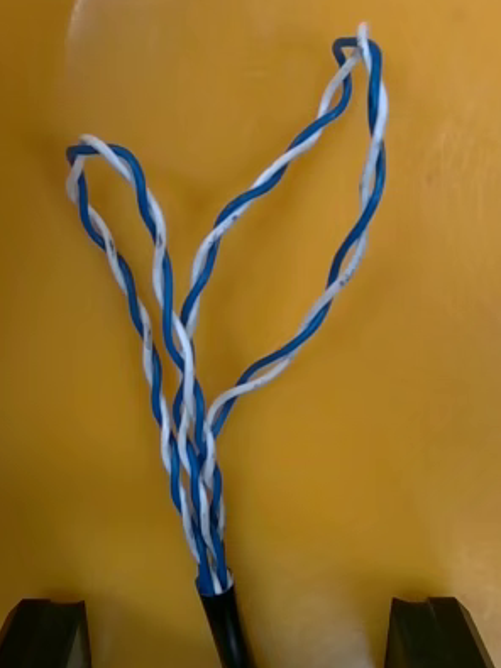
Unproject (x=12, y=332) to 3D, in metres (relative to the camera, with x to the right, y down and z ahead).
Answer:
(-0.034, 0.000, 0.095)

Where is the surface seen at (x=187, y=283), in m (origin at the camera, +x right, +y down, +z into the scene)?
(-0.009, -0.007, 0.092)

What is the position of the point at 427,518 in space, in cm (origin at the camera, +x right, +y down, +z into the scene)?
(2.6, 2.7, 10.1)

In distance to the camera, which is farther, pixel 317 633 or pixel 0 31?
pixel 317 633

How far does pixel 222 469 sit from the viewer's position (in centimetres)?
9.9

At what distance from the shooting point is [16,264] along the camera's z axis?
0.092m

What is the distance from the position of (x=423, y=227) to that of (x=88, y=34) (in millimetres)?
51

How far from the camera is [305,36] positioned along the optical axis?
8.4cm

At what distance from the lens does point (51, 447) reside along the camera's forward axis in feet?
0.326

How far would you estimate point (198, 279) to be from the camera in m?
0.085

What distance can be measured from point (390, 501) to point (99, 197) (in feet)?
0.199

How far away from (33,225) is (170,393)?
0.030 meters

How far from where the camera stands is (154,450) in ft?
0.325

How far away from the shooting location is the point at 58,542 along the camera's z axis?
0.338ft

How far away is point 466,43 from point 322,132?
0.071ft

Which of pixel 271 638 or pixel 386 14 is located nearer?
pixel 386 14

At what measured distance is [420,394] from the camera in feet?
0.315

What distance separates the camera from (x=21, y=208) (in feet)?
0.297

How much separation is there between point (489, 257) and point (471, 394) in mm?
20
